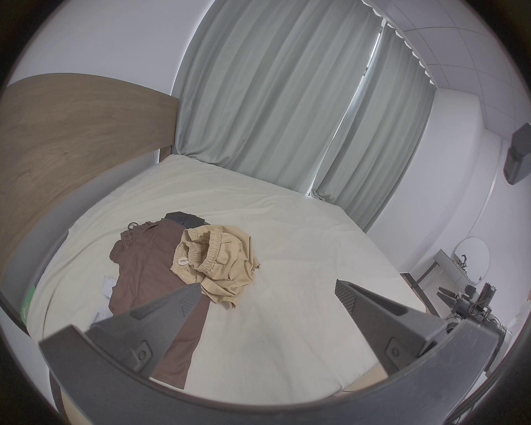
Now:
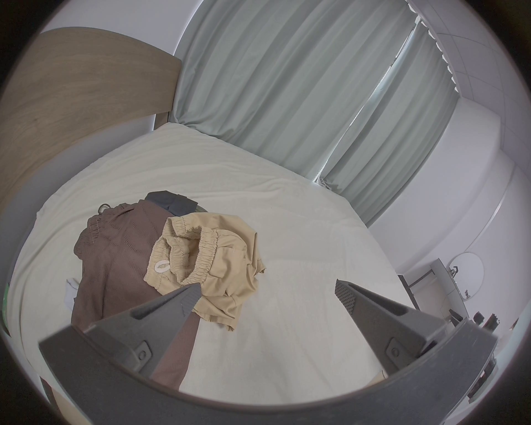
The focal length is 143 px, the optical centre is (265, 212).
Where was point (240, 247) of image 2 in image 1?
[237, 242]
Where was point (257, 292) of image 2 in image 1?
[254, 282]
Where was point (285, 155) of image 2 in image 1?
[277, 174]
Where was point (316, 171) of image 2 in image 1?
[308, 185]
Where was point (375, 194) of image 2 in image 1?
[368, 198]
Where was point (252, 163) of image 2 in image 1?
[248, 185]
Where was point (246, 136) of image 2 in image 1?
[240, 161]
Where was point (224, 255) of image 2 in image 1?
[226, 248]
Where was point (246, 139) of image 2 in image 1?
[241, 164]
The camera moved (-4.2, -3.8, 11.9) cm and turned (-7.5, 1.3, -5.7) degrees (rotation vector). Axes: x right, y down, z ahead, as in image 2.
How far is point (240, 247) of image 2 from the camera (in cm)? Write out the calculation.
In image 1: (237, 242)
Lens distortion: small
Corrected for the turn = (237, 242) rotated by (7.5, -1.3, 5.7) degrees = (232, 220)
Disparity in y = 220 - 247 = -27 px
Pixels from centre = 220 - 212 = 8 px
Depth = (focal length * move down - pixels from centre * move ahead) / disparity = (143 * (-3.8) - 8 * 11.9) / (-27) = (-543.4 - 95.2) / (-27) = -638.6 / (-27) = 23.7 cm
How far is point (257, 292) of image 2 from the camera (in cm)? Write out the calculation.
In image 1: (254, 282)
Lens distortion: too large to triangulate
Depth by eye: about 33.6 cm
